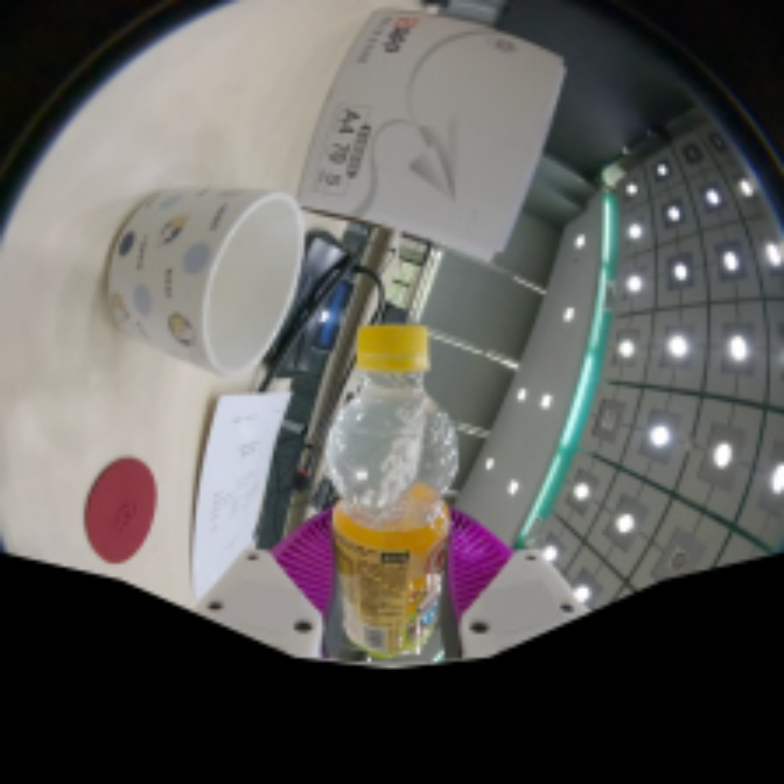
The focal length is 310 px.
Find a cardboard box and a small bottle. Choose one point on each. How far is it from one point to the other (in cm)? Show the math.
Cardboard box: pixel (421, 152), depth ≈ 22.3 cm
Small bottle: pixel (390, 453), depth ≈ 9.9 cm
Difference in the image plane ≈ 24.9 cm
Depth difference = 22.3 - 9.9 = 12.4 cm
Straight-line distance = sqrt(difference in the image plane^2 + depth difference^2) = sqrt(24.9^2 + 12.4^2) = 27.8 cm
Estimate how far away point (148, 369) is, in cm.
15.2
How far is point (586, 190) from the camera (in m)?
3.062
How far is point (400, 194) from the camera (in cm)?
25.4
